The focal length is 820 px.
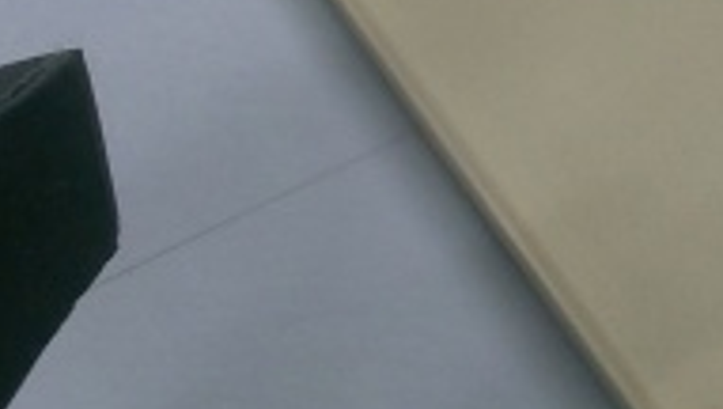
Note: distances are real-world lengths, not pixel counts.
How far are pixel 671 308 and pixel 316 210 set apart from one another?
8.0 cm

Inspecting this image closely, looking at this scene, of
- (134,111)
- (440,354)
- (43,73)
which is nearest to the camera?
(43,73)

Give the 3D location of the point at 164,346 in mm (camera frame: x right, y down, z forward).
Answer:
(-39, 28, 172)

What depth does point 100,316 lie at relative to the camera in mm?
175

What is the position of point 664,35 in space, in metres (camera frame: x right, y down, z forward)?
(0.078, -0.043, 0.201)

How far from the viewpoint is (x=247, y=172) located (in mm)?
189

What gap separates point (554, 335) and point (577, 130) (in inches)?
1.97

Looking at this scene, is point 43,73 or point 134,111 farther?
point 134,111

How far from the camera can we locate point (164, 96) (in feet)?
0.65

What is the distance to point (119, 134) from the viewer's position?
19.4 cm

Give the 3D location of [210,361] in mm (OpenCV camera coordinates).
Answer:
(-30, 31, 170)

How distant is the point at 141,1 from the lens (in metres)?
0.21

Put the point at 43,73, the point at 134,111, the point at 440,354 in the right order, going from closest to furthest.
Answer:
the point at 43,73
the point at 440,354
the point at 134,111

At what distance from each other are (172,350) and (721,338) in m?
0.11

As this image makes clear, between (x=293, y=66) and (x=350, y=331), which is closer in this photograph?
(x=350, y=331)

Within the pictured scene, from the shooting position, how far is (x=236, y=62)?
20.2 centimetres

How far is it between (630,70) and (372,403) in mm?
102

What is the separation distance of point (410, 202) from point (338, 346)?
3.6 centimetres

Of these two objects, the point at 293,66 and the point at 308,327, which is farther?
the point at 293,66

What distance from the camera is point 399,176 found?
188mm

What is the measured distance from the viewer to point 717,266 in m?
0.17

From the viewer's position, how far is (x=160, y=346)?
0.565 feet
